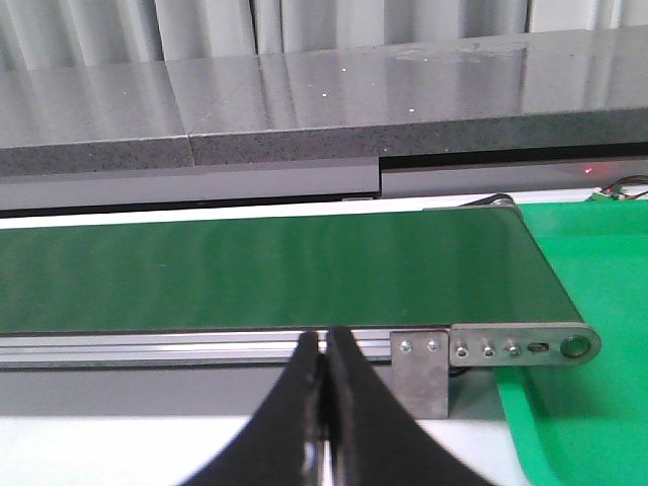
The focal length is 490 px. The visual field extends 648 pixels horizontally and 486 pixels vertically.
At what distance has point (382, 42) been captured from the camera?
3.770 feet

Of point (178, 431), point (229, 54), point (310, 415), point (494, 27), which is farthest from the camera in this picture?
point (229, 54)

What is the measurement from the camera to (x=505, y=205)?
41.5cm

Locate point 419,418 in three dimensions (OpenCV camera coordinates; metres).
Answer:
(0.059, 0.119, 0.318)

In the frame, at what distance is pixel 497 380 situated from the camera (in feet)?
0.974

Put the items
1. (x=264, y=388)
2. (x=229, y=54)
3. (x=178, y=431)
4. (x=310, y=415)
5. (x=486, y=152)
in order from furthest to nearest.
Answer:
(x=229, y=54)
(x=486, y=152)
(x=264, y=388)
(x=178, y=431)
(x=310, y=415)

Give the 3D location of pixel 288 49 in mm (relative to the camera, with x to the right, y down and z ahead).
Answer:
(-94, -432, 1171)

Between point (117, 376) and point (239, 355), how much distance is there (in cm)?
12.6

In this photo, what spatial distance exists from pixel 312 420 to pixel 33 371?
390mm

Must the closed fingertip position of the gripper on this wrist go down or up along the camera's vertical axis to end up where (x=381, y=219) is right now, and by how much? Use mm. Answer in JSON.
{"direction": "up", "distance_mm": 43}

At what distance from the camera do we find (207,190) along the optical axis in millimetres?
635

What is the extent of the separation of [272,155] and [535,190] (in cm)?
31.8

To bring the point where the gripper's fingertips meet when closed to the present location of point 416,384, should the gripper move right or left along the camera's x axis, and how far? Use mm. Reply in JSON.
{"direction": "right", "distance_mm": 54}

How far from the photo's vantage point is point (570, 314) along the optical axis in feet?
0.936

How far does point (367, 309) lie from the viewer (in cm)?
30.8

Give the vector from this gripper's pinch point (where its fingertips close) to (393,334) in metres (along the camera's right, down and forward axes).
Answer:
(0.038, 0.028, 0.173)

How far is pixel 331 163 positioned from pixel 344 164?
0.016 meters

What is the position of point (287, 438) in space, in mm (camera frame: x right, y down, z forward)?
(-6, 30, 72)

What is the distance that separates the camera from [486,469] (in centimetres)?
28.3

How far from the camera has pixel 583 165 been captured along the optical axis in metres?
0.579

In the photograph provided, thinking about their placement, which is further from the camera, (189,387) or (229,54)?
(229,54)

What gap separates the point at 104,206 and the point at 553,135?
1.832ft

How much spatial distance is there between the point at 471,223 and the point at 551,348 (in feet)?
0.437

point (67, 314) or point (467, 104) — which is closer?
point (67, 314)

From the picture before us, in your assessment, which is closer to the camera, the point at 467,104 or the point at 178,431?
the point at 178,431

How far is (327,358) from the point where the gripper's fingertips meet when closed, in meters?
0.019

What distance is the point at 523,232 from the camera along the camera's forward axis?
0.376 meters
